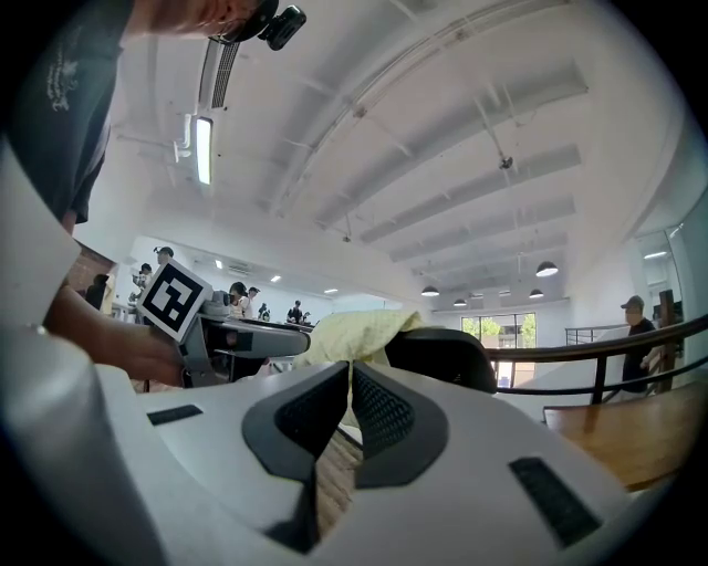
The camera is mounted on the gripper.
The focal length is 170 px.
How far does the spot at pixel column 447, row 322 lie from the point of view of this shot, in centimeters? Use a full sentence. In camera coordinates, the spot at pixel column 447, row 322 has a depth of 633.3 cm.
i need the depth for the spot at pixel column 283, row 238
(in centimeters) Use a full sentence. The distance between the lens and the spot at pixel column 283, row 238 is 386.7 cm.
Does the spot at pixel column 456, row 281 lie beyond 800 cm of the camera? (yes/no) No
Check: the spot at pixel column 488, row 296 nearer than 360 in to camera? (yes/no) Yes
